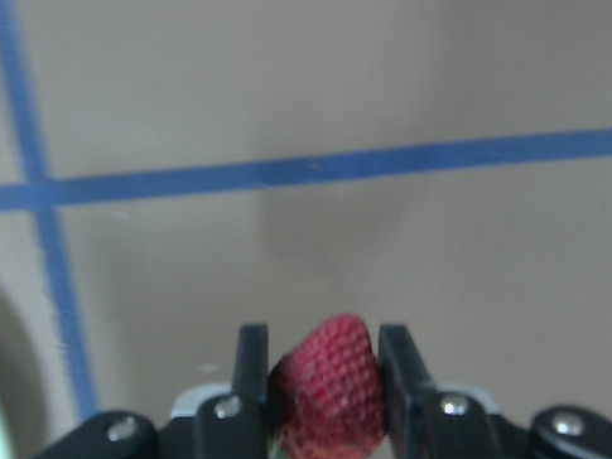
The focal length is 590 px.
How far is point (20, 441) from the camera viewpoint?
0.697ft

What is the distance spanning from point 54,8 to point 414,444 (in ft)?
0.528

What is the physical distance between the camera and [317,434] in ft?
0.438

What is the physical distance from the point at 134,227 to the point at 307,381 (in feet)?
0.298

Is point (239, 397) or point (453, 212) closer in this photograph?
point (239, 397)

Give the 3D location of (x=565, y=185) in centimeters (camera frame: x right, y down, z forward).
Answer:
(8.7, -1.5, 20.1)

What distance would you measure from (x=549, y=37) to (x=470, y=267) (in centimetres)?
7.9

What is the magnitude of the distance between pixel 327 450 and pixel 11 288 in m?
0.128

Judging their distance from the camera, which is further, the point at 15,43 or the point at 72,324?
the point at 72,324

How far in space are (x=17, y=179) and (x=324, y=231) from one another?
0.105 metres

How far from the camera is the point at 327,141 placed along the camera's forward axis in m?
0.195

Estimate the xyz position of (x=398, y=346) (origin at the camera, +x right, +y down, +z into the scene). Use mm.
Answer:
(21, 27, 139)

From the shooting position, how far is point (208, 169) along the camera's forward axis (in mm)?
195

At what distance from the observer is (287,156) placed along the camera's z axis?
196 mm

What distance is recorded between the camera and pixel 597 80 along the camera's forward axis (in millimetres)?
194

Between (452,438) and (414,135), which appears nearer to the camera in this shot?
(452,438)

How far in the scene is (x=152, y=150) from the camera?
0.193 metres

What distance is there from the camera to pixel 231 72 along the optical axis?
18.7cm

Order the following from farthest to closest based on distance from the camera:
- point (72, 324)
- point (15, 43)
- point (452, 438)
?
point (72, 324)
point (15, 43)
point (452, 438)

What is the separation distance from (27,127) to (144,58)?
0.151 ft

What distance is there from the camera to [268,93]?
0.189 m

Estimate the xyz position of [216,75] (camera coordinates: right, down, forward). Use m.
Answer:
(-0.029, -0.049, 0.187)

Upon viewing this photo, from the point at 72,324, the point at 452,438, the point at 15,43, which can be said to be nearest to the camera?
the point at 452,438
